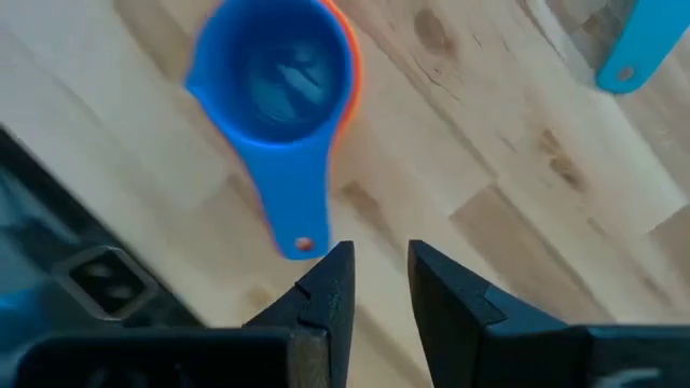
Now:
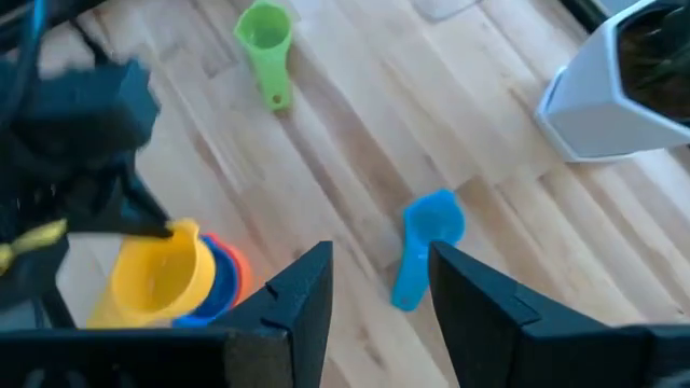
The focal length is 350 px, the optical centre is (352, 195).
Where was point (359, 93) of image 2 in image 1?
out of view
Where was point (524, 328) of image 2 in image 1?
on the gripper
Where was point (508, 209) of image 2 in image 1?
out of view
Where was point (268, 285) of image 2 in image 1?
on the gripper
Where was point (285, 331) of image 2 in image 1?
on the gripper
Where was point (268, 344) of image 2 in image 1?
on the gripper
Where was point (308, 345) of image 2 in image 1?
on the gripper
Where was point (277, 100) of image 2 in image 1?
out of view
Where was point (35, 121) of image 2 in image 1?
out of view
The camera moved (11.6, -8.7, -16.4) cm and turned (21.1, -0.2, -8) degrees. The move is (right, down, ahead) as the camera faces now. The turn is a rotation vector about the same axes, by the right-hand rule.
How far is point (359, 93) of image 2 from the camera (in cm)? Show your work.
In image 1: out of view, so can't triangulate
Depth: about 44.5 cm
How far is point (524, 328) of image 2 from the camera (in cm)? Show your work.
In image 1: it moves with the camera, so can't triangulate
Depth: about 5.9 cm
